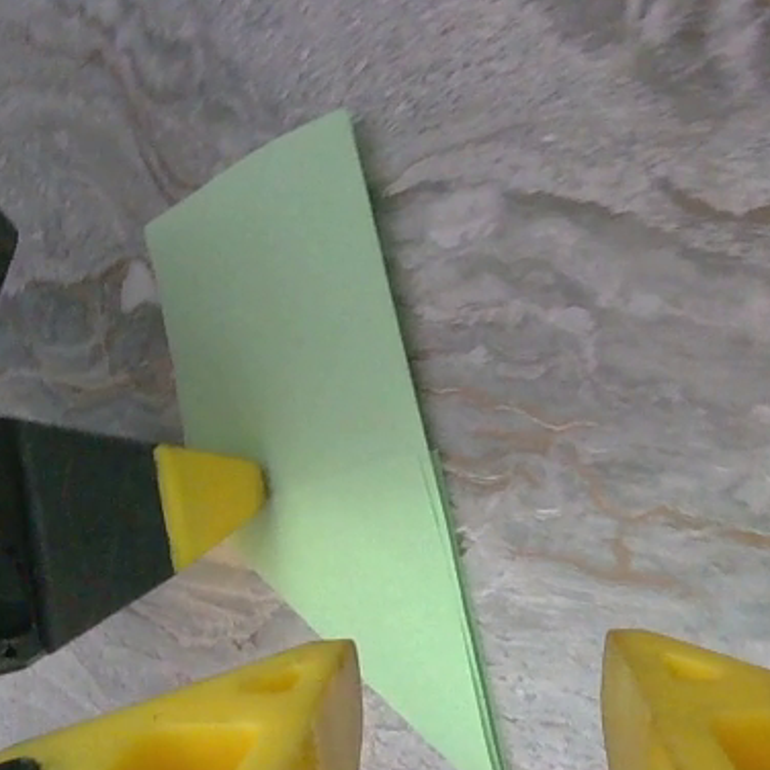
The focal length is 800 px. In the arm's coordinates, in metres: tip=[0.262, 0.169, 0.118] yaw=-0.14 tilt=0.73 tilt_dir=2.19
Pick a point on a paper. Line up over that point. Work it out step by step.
Paper: pixel (277, 304)
Going straight down, the gripper lands at: (719, 546)
Offset right in the image ≈ -0.129 m
Offset up in the image ≈ 0.067 m
Image right, in the arm's axes = (cos(yaw), sin(yaw)) = (cos(-0.14), sin(-0.14)) = (0.990, -0.140)
Image up, in the arm's axes = (-sin(yaw), cos(yaw)) = (0.140, 0.990)
Move = offset right · image right + offset up · image up = -0.129 · (0.990, -0.140) + 0.067 · (0.140, 0.990) = (-0.118, 0.084) m
Goal = tip + move = (0.262, 0.169) + (-0.118, 0.084) = (0.144, 0.253) m
Distance to move = √((-0.118)² + 0.084²) = 0.145 m
Lined up already (within 0.02 m)? 0.145 ≥ 0.02, so no
